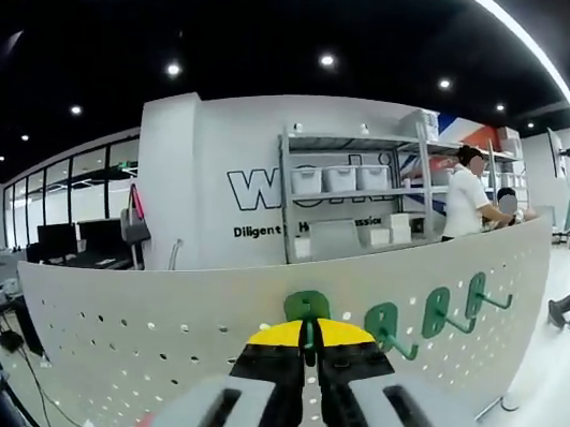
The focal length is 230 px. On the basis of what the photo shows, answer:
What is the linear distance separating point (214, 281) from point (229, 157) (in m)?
2.553

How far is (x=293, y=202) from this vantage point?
8.381 feet

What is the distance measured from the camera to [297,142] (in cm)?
212.1

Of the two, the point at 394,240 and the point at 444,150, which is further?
the point at 444,150

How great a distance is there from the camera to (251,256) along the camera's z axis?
8.332ft

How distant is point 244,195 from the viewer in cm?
252.5

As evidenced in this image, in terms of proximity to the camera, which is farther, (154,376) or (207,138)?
(207,138)

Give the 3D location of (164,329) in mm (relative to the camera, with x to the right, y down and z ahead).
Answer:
(-81, 76, 121)

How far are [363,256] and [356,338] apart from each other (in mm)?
60

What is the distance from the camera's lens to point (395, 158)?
8.633 ft

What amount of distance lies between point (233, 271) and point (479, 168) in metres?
1.832

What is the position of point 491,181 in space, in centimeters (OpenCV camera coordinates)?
(291.8, -46.8, 222.3)

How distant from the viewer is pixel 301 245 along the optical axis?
204.1cm

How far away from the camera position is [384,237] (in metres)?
2.152

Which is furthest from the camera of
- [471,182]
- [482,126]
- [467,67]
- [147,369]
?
[482,126]

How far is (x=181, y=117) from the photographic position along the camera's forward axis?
2.180 m

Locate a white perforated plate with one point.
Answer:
[117, 326]

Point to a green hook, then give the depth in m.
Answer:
[307, 311], 0.119 m

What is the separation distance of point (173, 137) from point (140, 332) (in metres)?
2.509
